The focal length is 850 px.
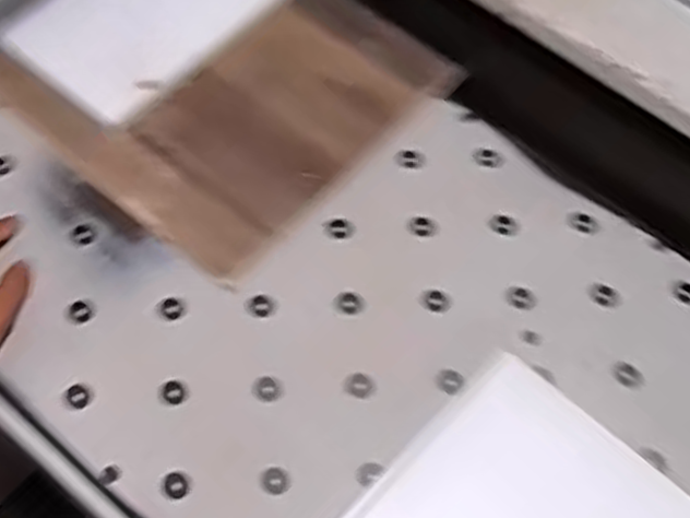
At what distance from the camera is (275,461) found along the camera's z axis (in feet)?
1.998

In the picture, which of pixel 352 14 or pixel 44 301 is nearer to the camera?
pixel 44 301

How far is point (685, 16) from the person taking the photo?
719mm

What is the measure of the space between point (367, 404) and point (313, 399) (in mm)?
41

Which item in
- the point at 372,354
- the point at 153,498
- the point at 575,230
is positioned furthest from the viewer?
the point at 575,230

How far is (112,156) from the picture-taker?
715mm

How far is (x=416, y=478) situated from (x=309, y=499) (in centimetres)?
7.7

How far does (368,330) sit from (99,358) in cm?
21.0

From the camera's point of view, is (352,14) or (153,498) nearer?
(153,498)

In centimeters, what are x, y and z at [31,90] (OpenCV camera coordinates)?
(-27.9, -14.8, 73.7)

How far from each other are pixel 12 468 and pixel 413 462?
97.8 centimetres

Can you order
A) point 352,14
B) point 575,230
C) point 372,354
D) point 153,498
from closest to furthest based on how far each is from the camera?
point 153,498, point 372,354, point 575,230, point 352,14

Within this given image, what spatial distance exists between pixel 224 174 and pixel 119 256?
11.4 centimetres

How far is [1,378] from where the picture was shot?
60.7 centimetres

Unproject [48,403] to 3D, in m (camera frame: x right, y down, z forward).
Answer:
(-0.220, 0.107, 0.605)

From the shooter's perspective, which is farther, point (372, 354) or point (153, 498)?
point (372, 354)

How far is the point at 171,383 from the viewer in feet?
2.060

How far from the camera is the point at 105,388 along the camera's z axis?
0.618m

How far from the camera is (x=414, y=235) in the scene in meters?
0.726

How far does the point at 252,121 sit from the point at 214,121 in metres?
0.033

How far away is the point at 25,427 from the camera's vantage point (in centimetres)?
61.1

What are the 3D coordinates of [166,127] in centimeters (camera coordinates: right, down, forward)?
(-15.6, -11.2, 73.1)

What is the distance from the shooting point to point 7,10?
0.772 metres
